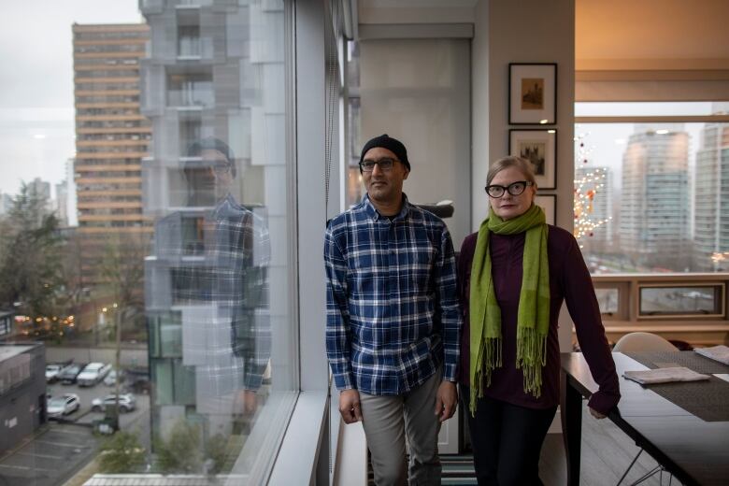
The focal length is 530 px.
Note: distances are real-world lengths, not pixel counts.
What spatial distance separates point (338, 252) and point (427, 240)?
28cm

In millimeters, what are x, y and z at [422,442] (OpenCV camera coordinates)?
(197, 673, 1804)

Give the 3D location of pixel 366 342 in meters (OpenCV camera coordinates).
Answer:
(0.01, 0.31, 1.65)

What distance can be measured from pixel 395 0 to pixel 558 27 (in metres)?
1.06

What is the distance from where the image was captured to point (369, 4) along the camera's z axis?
357cm

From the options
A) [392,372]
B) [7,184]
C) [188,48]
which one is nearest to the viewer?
[7,184]

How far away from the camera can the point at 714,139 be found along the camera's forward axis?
5863 millimetres

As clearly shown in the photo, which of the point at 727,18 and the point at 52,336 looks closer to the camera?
the point at 52,336

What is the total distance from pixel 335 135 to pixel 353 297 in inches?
45.5

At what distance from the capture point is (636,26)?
4.29 meters

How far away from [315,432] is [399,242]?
635mm

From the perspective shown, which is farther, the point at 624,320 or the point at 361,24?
the point at 624,320

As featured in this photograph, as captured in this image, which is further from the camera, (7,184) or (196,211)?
(196,211)

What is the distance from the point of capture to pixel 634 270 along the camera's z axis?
5891mm

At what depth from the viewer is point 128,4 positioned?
0.61 meters

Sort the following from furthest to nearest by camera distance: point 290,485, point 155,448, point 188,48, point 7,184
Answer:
point 290,485 > point 188,48 > point 155,448 > point 7,184

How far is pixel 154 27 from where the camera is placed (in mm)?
675

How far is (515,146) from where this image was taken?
3350 millimetres

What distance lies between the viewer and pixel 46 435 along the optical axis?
437 mm

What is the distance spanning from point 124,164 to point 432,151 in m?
3.52

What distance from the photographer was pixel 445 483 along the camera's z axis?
301 cm

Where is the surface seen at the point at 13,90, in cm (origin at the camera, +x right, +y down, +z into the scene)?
(-28, -12, 43)

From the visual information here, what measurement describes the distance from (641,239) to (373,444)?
5226 mm
